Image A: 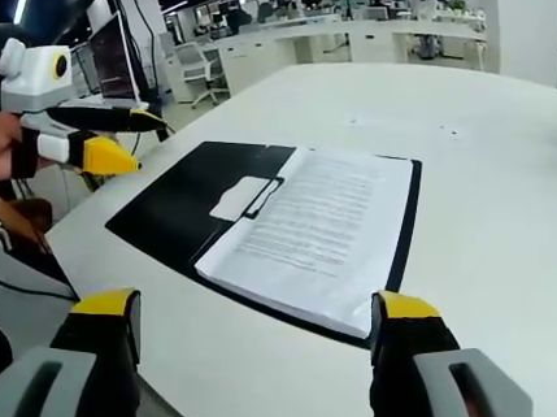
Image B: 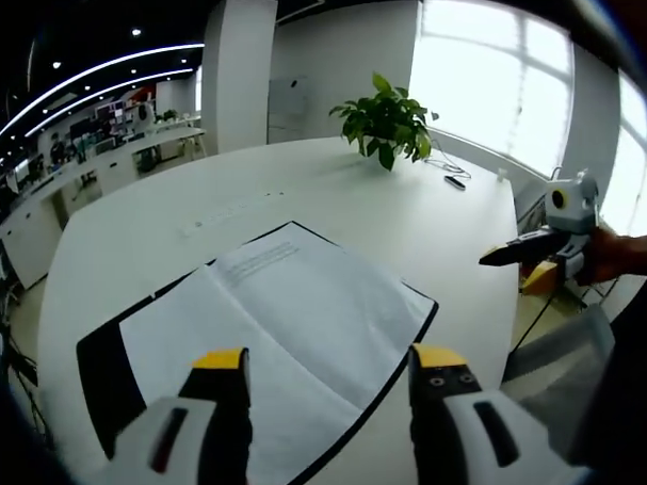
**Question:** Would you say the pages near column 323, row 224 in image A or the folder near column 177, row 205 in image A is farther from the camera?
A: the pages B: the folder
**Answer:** B: the folder

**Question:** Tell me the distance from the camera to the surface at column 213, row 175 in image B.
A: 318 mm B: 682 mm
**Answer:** B: 682 mm

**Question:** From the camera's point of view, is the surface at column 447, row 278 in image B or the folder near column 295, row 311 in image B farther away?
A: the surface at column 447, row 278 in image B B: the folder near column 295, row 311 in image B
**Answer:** A: the surface at column 447, row 278 in image B

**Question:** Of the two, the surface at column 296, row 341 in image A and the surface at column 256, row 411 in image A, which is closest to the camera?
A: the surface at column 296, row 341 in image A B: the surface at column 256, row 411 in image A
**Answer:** B: the surface at column 256, row 411 in image A

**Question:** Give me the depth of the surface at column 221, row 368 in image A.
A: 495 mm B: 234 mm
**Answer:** B: 234 mm

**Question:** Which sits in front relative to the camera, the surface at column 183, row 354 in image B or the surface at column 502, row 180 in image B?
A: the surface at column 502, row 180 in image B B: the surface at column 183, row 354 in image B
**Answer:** B: the surface at column 183, row 354 in image B

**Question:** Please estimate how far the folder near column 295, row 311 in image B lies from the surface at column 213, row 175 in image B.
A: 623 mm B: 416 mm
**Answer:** A: 623 mm

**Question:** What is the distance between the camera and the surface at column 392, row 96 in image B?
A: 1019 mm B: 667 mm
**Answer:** B: 667 mm

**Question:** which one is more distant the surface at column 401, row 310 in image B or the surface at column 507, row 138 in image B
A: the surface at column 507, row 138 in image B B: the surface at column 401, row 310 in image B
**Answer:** A: the surface at column 507, row 138 in image B

